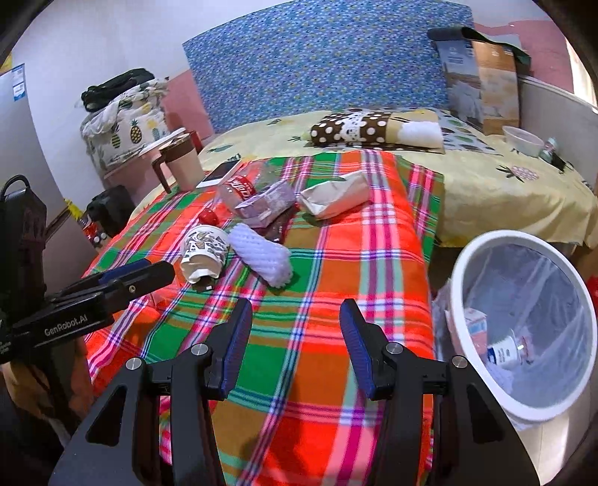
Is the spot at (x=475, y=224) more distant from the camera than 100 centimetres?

No

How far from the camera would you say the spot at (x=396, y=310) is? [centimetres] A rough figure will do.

It's 18 centimetres away.

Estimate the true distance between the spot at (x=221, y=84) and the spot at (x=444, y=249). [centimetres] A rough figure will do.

Close to 159 centimetres.

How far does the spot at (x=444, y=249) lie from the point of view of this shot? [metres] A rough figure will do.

About 0.57 metres.

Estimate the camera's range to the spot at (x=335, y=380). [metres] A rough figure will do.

About 0.15 metres from the camera.

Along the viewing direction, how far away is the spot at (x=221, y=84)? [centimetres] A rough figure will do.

Estimated at 122 centimetres.

